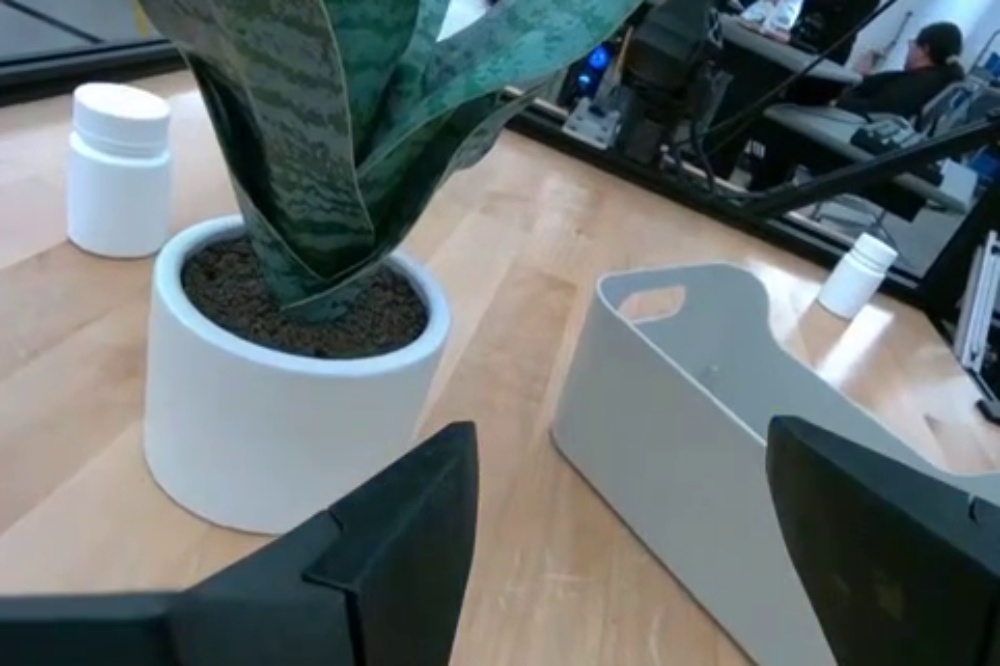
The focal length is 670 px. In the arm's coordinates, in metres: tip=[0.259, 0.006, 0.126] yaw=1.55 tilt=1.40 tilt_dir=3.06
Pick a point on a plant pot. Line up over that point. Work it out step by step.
Plant pot: pixel (283, 366)
Spot straight below the gripper: below the image
Offset right in the image ≈ -0.070 m
Offset up in the image ≈ 0.076 m
Image right, in the arm's axes = (cos(yaw), sin(yaw)) = (cos(1.55), sin(1.55)) = (0.021, 1.000)
Image up, in the arm's axes = (-sin(yaw), cos(yaw)) = (-1.000, 0.021)
Move = offset right × image right + offset up × image up = -0.070 × (0.021, 1.000) + 0.076 × (-1.000, 0.021) = (-0.077, -0.068) m
Target = tip + move = (0.259, 0.006) + (-0.077, -0.068) = (0.182, -0.062) m
Length of the move = √((-0.077)² + (-0.068)²) = 0.103 m
Lined up already (within 0.02 m)? 0.103 ≥ 0.02, so no
